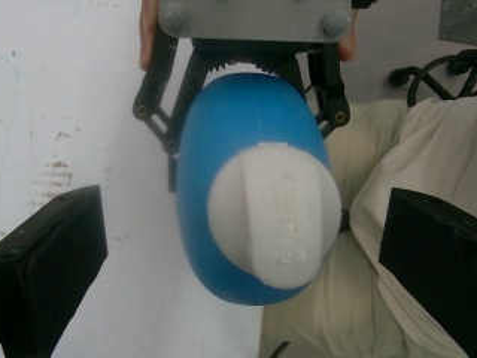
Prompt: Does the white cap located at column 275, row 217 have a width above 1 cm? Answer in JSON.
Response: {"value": true}

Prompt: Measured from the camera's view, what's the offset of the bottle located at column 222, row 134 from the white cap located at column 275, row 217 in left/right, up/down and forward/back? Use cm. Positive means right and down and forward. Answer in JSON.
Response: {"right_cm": -1.0, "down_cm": -2.1, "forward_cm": 2.7}

